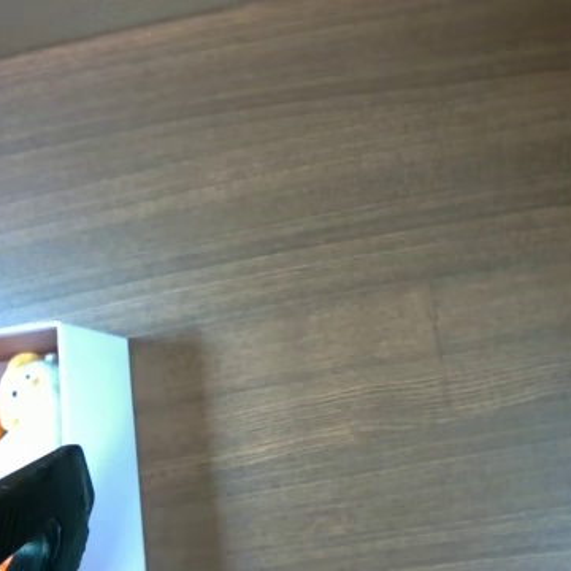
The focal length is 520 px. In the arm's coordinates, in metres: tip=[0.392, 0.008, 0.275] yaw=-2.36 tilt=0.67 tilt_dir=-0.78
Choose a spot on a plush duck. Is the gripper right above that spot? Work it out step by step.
Plush duck: pixel (27, 387)
Spot straight below the gripper: (353, 425)
Gap right in the image ≈ -0.223 m
Gap up in the image ≈ 0.022 m
Image right, in the arm's axes = (cos(yaw), sin(yaw)) = (cos(-2.36), sin(-2.36)) = (-0.710, -0.704)
Image up, in the arm's axes = (-sin(yaw), cos(yaw)) = (0.704, -0.710)
Move = gap right × image right + gap up × image up = -0.223 × (-0.710, -0.704) + 0.022 × (0.704, -0.710) = (0.174, 0.141) m
Target = tip + move = (0.392, 0.008) + (0.174, 0.141) = (0.566, 0.149) m
Distance to move = √(0.174² + 0.141²) = 0.224 m
Lined up (within 0.02 m)? 0.224 ≥ 0.02, so no
